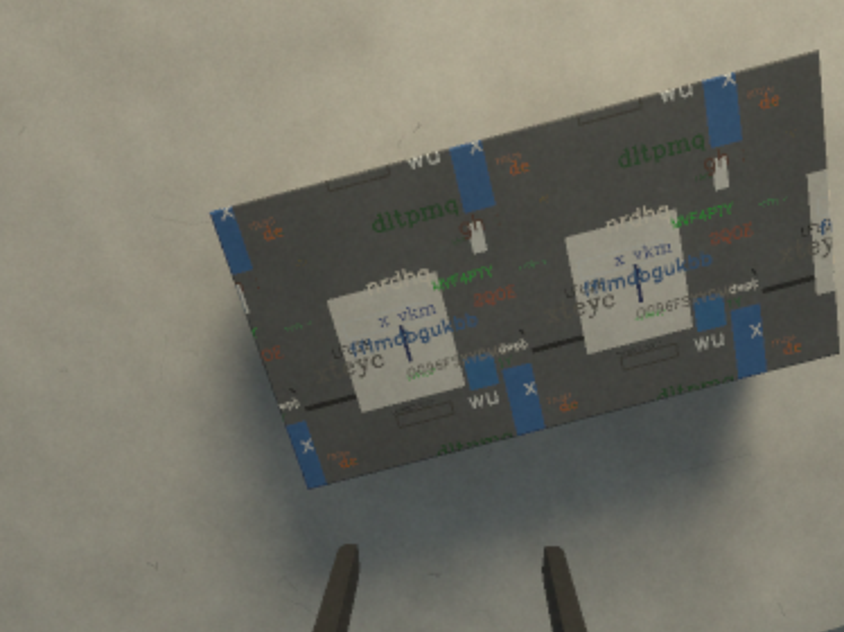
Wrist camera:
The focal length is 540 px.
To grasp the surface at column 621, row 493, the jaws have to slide right.
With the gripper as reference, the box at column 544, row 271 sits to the right.
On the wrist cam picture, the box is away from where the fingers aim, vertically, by 2 centimeters up.
